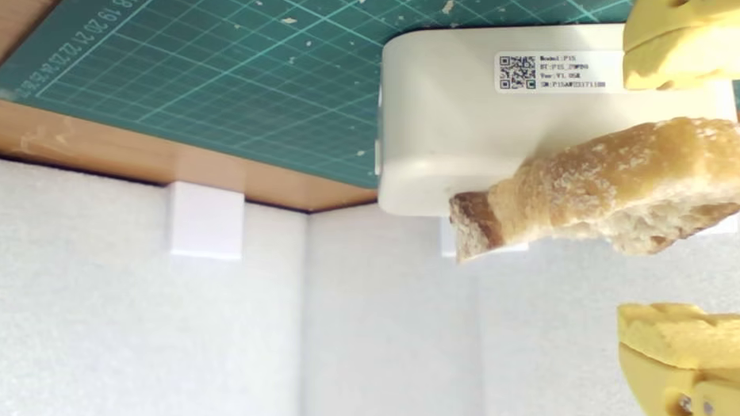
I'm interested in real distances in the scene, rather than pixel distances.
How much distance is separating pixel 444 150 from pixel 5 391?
0.37 metres

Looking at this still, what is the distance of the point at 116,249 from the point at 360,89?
281 mm

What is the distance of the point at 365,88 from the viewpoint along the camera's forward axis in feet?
1.02

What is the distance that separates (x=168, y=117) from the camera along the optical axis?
0.35 m

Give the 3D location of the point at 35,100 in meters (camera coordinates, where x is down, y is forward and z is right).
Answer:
(-0.063, 0.326, -0.195)

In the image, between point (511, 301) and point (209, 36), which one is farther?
point (511, 301)

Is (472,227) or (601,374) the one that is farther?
(601,374)

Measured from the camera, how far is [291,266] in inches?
23.86

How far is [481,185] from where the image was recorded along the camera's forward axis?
25.8cm

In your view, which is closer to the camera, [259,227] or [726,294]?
[726,294]

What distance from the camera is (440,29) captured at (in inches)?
9.95

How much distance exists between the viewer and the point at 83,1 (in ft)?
0.75

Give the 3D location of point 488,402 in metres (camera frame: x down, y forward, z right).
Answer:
(0.150, 0.469, 0.090)

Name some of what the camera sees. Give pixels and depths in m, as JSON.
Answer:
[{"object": "slice", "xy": [617, 186], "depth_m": 0.196}, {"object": "QR code", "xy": [518, 72], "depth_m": 0.244}]

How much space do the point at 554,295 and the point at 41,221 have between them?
0.39 m

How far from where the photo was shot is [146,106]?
33.6 cm

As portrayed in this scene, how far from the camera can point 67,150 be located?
1.409 ft

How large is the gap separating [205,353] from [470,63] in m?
0.39
